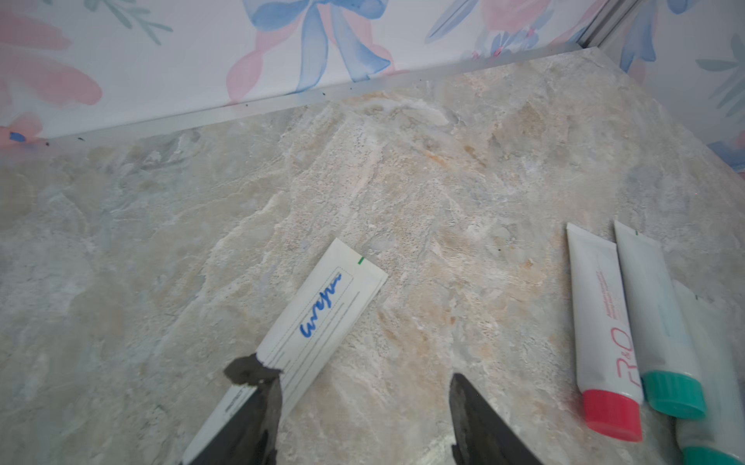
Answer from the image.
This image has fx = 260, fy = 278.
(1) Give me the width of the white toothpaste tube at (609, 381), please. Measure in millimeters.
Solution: Looks like 40 mm.
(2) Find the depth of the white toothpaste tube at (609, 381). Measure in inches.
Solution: It's 6.8 in away.
